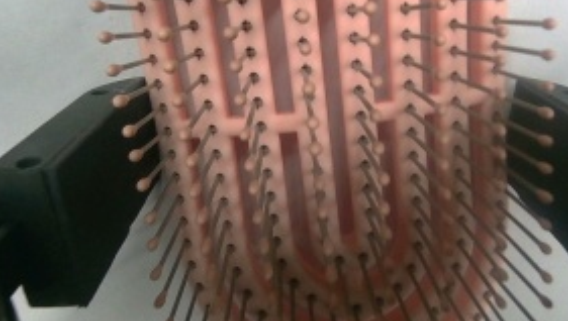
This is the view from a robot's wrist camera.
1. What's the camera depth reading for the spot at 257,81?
Its depth is about 7.7 cm.
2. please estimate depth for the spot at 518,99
Approximately 7.9 cm.
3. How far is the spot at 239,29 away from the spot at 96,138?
Just about 2.9 cm.
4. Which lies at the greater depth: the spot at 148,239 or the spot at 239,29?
The spot at 148,239 is farther.
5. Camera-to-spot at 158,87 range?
Close to 7.9 cm.
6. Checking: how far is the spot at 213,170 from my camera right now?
Around 8.4 cm.
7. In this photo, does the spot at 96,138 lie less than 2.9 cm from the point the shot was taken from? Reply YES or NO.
NO
